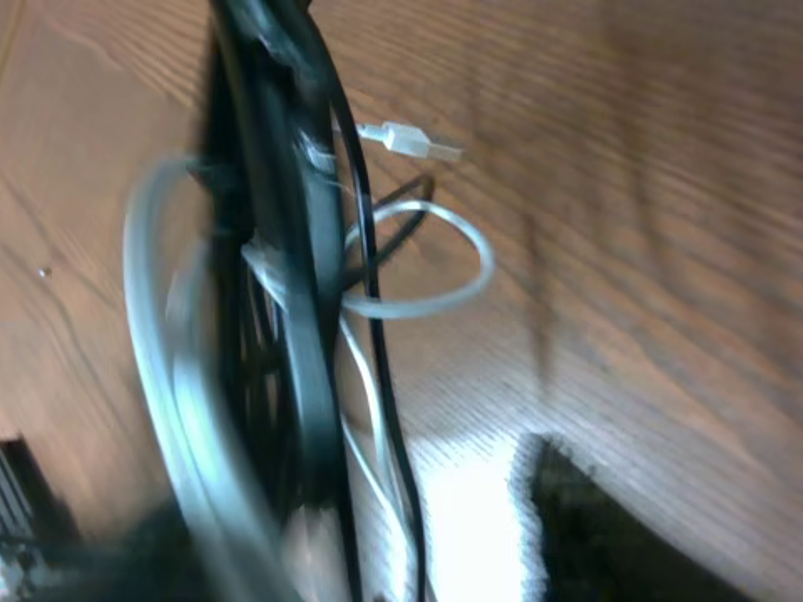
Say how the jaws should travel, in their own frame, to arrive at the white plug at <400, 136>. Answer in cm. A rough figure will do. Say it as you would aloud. Right: two centimetres, up: three centimetres, forward: twenty-six centimetres.
